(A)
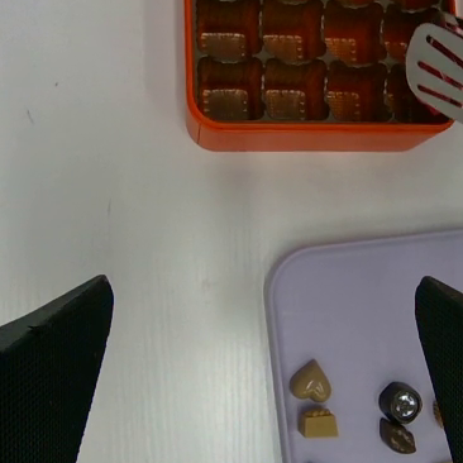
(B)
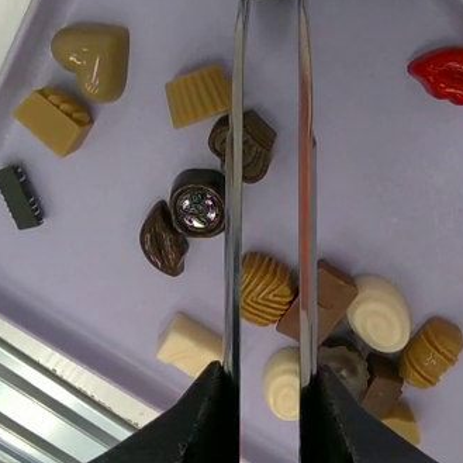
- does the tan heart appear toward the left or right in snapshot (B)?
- Left
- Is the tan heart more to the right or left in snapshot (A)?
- Right
